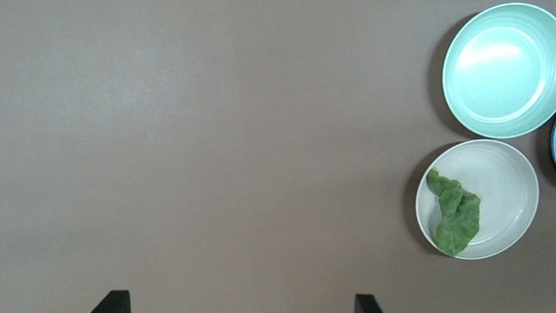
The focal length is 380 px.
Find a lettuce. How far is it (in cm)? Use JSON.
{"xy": [456, 212], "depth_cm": 61.1}
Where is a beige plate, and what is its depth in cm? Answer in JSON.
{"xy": [512, 189], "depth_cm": 61.9}
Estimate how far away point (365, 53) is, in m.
0.58
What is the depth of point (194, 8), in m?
0.57
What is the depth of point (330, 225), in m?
0.63
